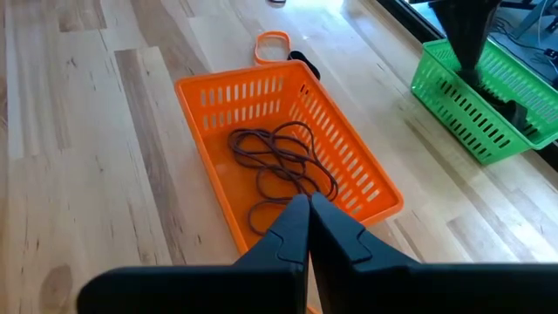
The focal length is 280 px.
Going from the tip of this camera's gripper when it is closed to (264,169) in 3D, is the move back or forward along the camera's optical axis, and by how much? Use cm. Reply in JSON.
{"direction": "forward", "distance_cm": 13.4}

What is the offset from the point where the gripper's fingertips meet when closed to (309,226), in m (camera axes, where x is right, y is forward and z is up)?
(-0.003, -0.030, -0.001)

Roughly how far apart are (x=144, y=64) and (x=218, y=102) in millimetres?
115

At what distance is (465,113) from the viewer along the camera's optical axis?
295mm

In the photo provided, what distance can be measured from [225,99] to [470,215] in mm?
248

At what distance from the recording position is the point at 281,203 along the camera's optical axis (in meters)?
0.228

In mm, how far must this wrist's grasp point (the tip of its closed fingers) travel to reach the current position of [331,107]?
134

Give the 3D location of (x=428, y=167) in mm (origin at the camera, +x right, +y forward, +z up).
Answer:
(147, 287, -11)

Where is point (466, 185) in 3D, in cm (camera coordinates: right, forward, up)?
(18.4, 28.4, -2.8)

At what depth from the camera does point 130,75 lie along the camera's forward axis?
0.277 m

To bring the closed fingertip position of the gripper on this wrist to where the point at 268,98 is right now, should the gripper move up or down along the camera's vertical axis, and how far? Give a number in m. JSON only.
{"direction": "up", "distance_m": 0.072}

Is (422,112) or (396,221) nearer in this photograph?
(396,221)

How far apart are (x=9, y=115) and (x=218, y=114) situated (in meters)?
0.168

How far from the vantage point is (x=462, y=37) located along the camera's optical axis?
0.260 metres

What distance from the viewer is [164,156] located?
235mm

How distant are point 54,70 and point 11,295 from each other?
197mm

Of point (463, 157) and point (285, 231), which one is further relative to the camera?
point (463, 157)

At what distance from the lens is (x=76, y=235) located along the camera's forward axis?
0.621 feet

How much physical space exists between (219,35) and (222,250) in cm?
25.6

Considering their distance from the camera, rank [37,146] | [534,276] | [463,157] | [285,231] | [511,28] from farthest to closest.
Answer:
[511,28] > [463,157] > [37,146] > [285,231] > [534,276]

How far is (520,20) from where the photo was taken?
2.636 meters

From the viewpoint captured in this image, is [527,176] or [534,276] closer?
[534,276]

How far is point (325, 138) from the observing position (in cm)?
24.0

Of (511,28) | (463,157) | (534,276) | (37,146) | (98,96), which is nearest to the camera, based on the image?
(534,276)

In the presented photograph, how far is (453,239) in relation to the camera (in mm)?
246

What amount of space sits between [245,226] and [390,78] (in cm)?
26.7

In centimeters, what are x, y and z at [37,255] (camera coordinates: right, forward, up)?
(-15.8, 17.9, -6.3)
